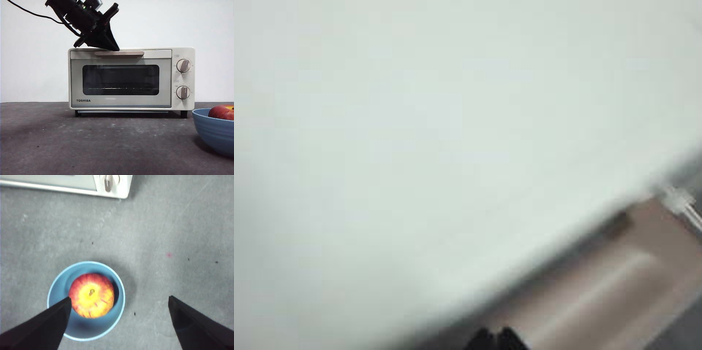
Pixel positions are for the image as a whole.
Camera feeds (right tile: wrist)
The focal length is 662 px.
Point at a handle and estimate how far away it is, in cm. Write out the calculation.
Location: (617, 302)
Endpoints: (576, 264), (647, 343)
Apparent size = √((647 - 576)² + (343 - 264)²) = 106 px
True size ≈ 2.2 cm
Distance from the camera = focal length × true size / apparent size = 662 × 2.2 / 106 = 13.7 cm
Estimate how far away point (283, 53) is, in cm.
13.7
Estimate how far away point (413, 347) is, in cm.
11.8
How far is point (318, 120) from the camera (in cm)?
13.1
